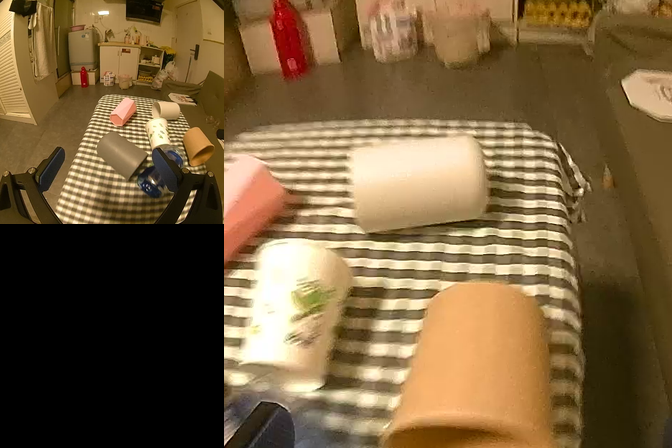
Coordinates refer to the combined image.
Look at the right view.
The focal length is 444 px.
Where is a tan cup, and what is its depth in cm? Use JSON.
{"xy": [477, 383], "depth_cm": 18.9}
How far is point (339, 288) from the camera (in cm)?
27.4
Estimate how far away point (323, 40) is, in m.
1.644
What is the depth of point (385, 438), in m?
0.193
